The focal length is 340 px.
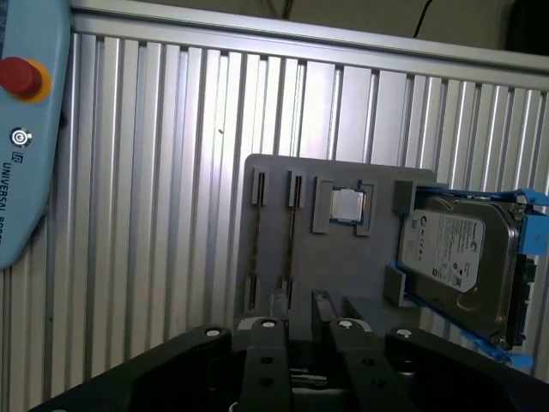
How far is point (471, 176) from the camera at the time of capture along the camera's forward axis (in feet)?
1.240

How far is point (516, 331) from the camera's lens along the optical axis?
0.742ft

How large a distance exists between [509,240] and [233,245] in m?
0.242

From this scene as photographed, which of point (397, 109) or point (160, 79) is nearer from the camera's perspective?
point (160, 79)

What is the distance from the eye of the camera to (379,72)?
14.02 inches

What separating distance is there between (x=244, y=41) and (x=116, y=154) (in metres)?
0.171

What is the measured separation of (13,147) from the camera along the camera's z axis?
29.7cm

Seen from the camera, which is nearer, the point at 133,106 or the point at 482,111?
the point at 133,106

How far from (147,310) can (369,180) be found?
0.880 feet

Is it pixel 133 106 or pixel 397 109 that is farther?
pixel 397 109

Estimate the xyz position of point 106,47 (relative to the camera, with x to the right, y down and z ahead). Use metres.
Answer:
(-0.164, -0.158, 0.326)

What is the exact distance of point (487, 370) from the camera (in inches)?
3.32

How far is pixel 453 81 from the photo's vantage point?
365 mm

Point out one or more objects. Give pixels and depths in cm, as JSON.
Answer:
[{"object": "chip", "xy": [347, 207], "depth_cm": 35.1}, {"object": "ram", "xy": [290, 245], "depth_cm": 35.3}, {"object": "drive", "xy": [459, 257], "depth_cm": 27.0}, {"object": "tray", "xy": [344, 266], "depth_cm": 36.5}, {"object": "blue pendant", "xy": [21, 128], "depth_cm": 29.6}]

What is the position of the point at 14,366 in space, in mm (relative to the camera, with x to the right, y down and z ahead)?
(-271, 163, 349)

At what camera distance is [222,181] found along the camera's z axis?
35.1 centimetres

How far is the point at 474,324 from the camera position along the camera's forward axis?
0.822 ft

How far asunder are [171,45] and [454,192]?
0.978 feet
